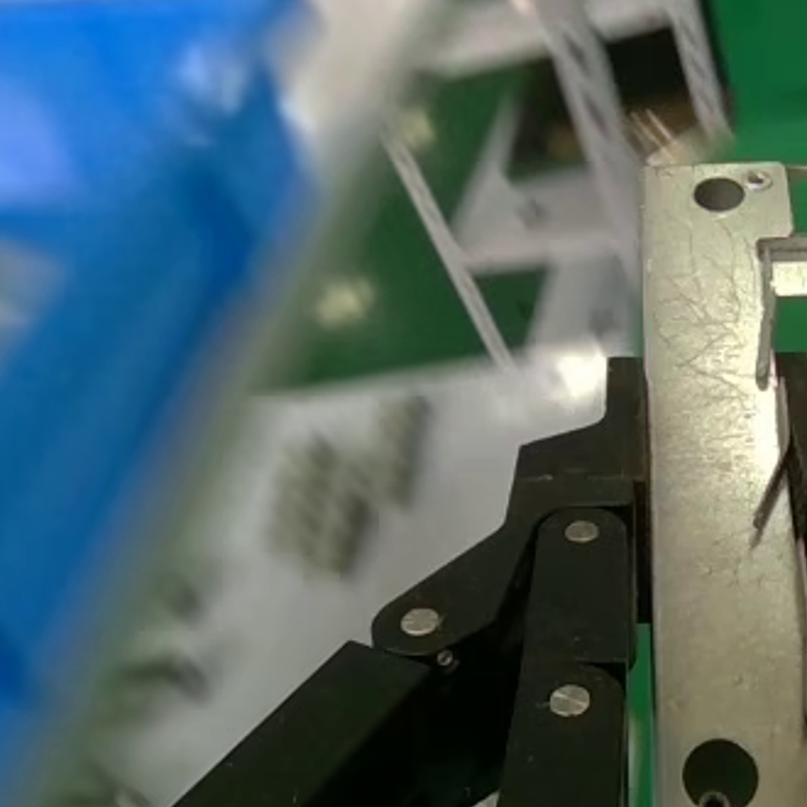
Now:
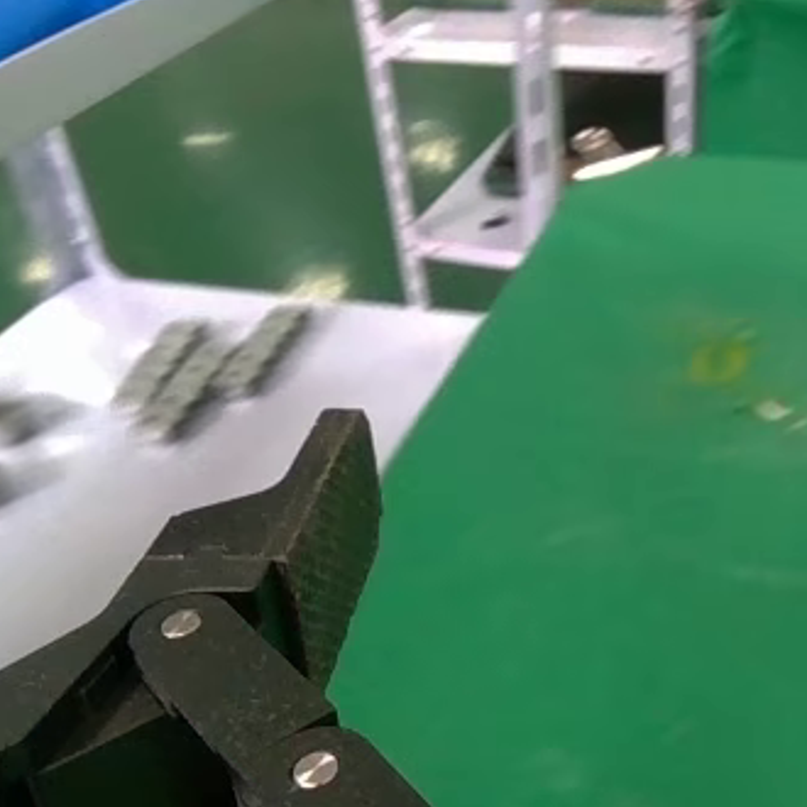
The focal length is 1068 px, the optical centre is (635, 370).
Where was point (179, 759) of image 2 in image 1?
on the gripper
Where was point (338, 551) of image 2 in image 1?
on the gripper
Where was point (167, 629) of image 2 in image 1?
on the gripper
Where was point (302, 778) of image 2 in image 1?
on the gripper
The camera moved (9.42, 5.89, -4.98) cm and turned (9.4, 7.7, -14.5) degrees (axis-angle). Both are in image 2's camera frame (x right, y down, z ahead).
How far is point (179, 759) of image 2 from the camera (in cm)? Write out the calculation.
Match in image 1: it moves with the camera, so can't triangulate
Depth ≈ 10.4 cm
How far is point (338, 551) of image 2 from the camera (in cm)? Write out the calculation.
Match in image 1: it moves with the camera, so can't triangulate
Depth ≈ 13.8 cm
